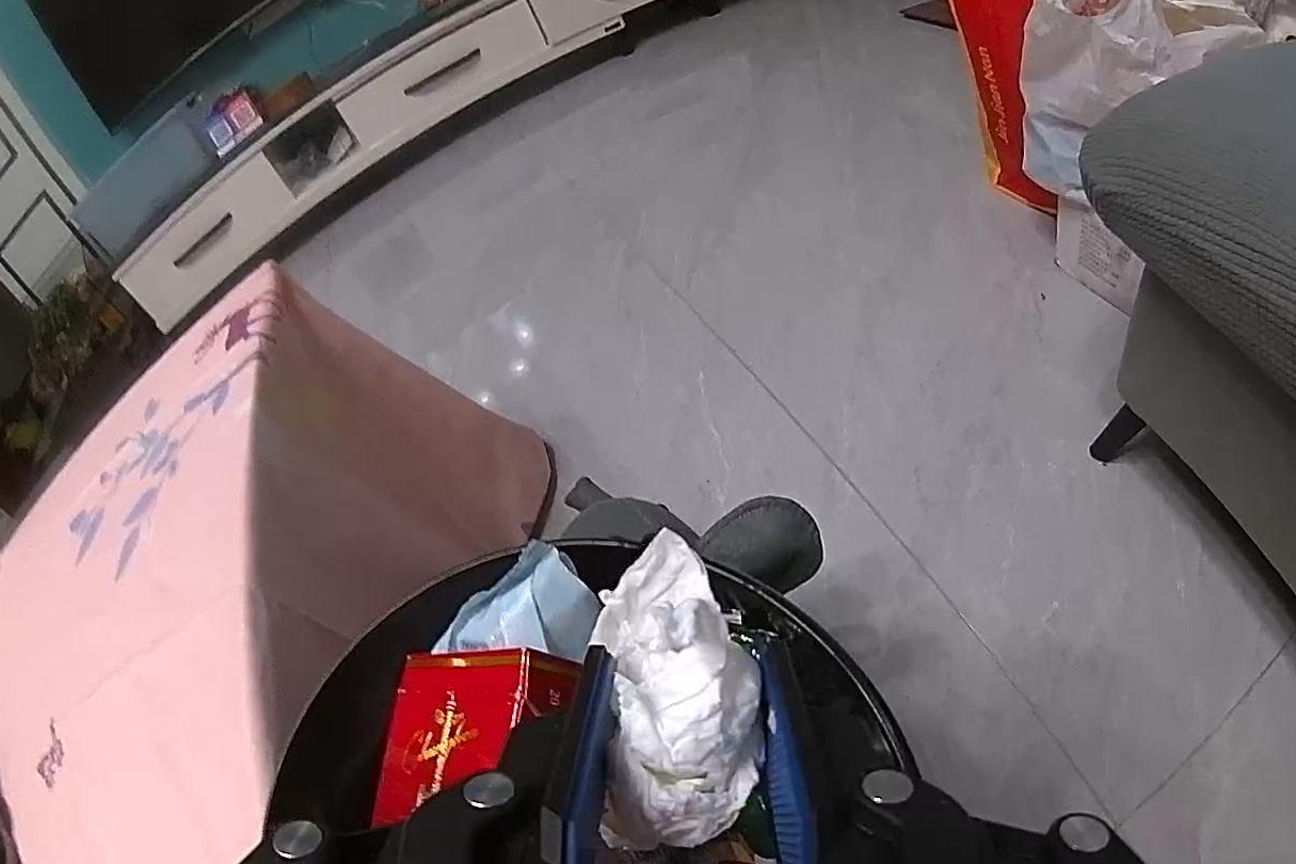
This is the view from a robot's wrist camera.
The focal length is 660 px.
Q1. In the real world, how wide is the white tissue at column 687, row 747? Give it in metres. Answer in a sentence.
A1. To grasp the white tissue at column 687, row 747, the gripper must open about 0.025 m.

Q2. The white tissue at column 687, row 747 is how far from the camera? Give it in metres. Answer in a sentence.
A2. From where the picture was taken, the white tissue at column 687, row 747 is about 0.099 m away.

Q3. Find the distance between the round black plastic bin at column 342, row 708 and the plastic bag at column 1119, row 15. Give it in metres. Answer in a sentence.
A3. distance from the round black plastic bin at column 342, row 708 to the plastic bag at column 1119, row 15 is roughly 0.775 m

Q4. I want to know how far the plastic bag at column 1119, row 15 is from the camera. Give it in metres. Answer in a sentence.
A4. The camera is separated from the plastic bag at column 1119, row 15 by 0.392 m.

